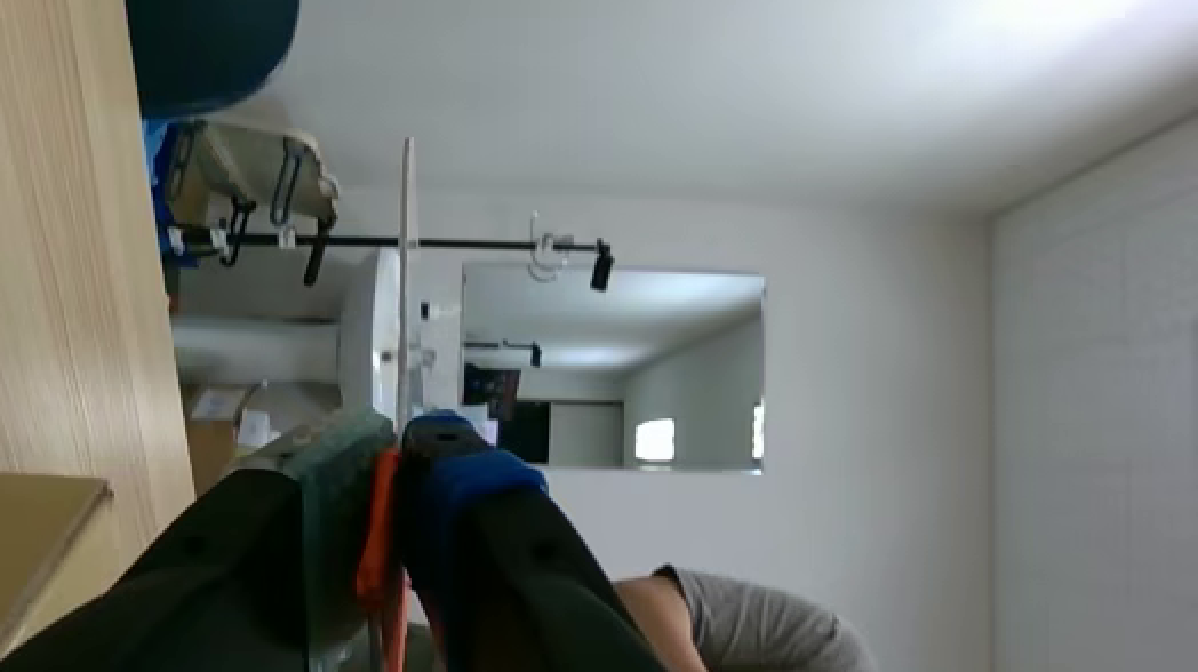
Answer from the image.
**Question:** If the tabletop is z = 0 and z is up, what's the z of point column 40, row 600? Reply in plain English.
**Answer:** Its height is 10.8 centimeters.

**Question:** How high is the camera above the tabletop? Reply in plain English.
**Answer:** The camera is at 18.6 centimeters.

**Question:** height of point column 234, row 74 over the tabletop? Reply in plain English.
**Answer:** It's 3.3 centimeters up.

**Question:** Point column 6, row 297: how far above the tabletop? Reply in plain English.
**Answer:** Its height is 0.0 centimeters.

